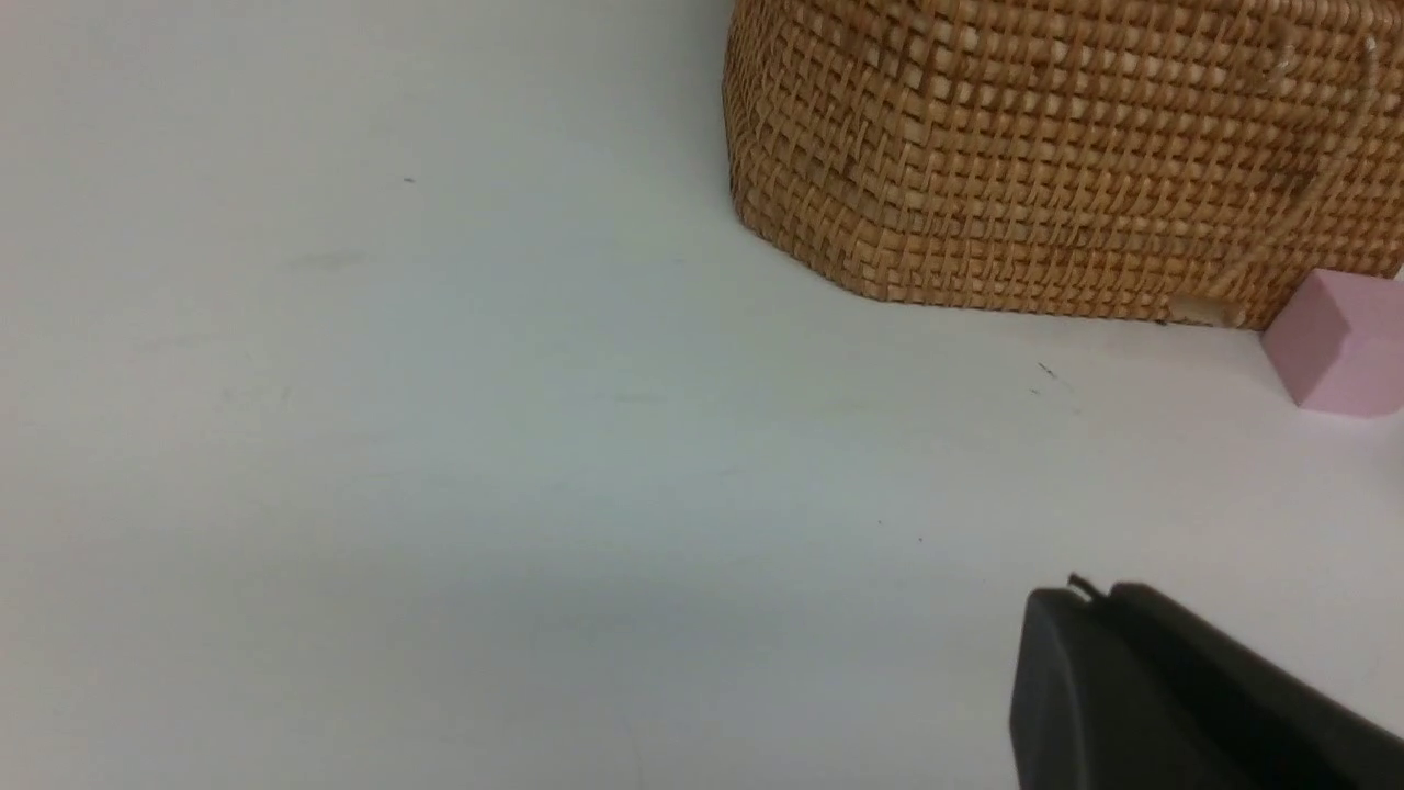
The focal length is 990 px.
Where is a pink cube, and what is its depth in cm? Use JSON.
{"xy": [1333, 341], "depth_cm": 32.3}
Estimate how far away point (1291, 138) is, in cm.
30.0
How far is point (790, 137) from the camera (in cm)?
32.2
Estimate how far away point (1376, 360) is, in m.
0.32
